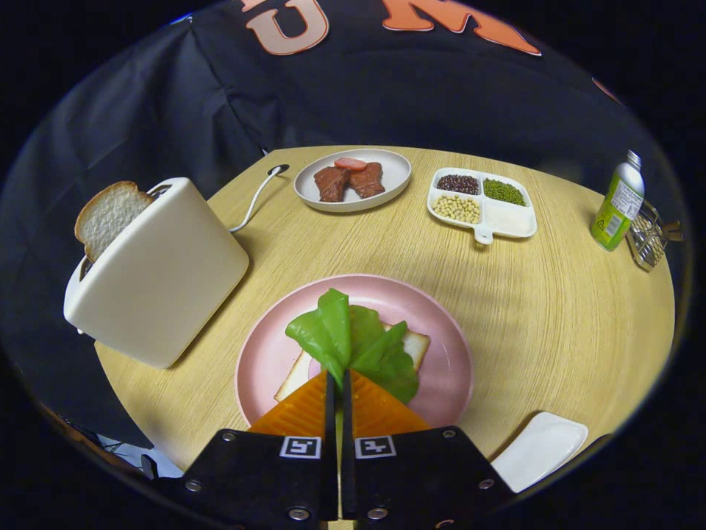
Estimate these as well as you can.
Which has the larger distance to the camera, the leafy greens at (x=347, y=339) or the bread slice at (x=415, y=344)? Looks like the bread slice.
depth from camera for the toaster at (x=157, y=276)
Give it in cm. It's 18.5 cm away.
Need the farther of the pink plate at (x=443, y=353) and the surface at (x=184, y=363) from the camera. I'd go with the surface at (x=184, y=363).
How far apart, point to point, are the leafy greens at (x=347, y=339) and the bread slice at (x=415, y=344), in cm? The distance is about 7.4 cm.
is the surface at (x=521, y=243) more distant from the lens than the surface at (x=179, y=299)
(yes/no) Yes
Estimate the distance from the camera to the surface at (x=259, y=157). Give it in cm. About 96.5 cm.
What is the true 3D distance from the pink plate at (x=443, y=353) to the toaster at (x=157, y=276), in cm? Close to 28.6 cm.
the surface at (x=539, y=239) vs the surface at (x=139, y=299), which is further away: It would be the surface at (x=539, y=239).
